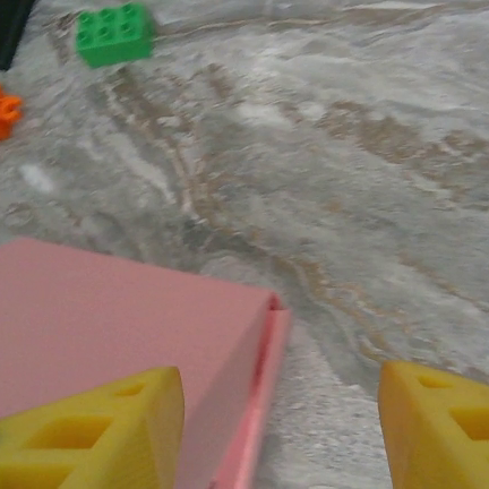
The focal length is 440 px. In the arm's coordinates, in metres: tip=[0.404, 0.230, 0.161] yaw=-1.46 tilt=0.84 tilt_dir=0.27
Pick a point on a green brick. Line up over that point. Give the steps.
Green brick: pixel (112, 35)
Going straight down, the gripper lands at: (331, 391)
Error right in the picture: about -0.132 m
Error up in the picture: about 0.227 m
Picture right, in the arm's axes = (cos(yaw), sin(yaw)) = (cos(-1.46), sin(-1.46)) = (0.111, -0.994)
Picture up, in the arm's axes = (-sin(yaw), cos(yaw)) = (0.994, 0.111)
Move = error right * picture right + error up * picture up = -0.132 * (0.111, -0.994) + 0.227 * (0.994, 0.111) = (0.211, 0.156) m
Target = tip + move = (0.404, 0.230) + (0.211, 0.156) = (0.615, 0.386) m
Distance to move = sqrt(0.211^2 + 0.156^2) = 0.262 m
Lined up already (within 0.02 m)? 0.262 >= 0.02, so no
